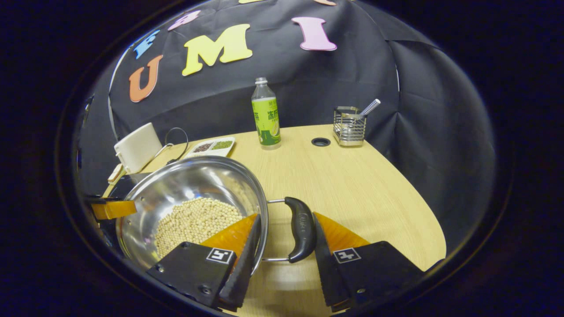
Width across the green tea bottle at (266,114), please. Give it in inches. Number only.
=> 2.4
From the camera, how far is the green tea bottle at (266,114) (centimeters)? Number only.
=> 32.6
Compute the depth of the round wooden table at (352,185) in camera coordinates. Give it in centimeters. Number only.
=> 24.0
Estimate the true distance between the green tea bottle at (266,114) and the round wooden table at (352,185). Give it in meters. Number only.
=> 0.263
